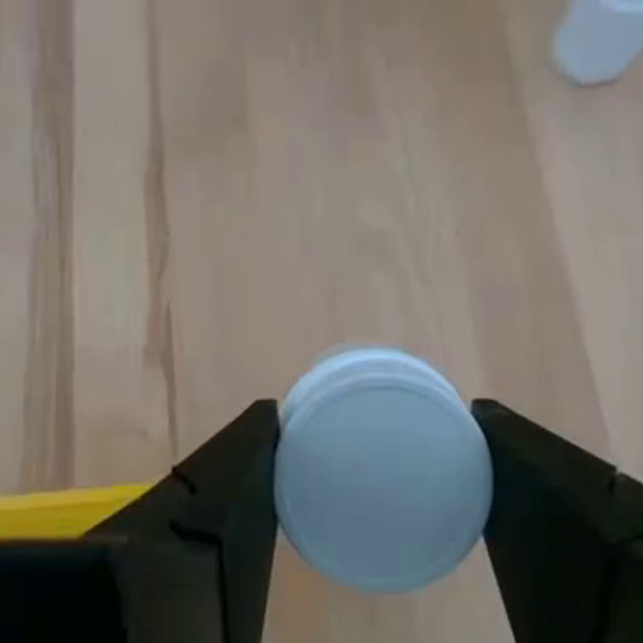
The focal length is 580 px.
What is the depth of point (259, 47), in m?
0.310
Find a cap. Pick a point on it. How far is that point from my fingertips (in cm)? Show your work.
Where the fingertips would meet: at (371, 421), depth ~ 10.9 cm
Cap: at (383, 468), depth ~ 9.6 cm
Forward = object depth - fingertip depth = 9.6 - 10.9 = -1.3 cm
Right of the fingertips ~ 0.1 cm
Down from the fingertips ~ 0.6 cm
Total distance = sqrt(forward**2 + right**2 + down**2) = sqrt((-1.3)**2 + 0.1**2 + 0.6**2) = 1.4 cm
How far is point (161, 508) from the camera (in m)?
0.065
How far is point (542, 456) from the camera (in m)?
0.079
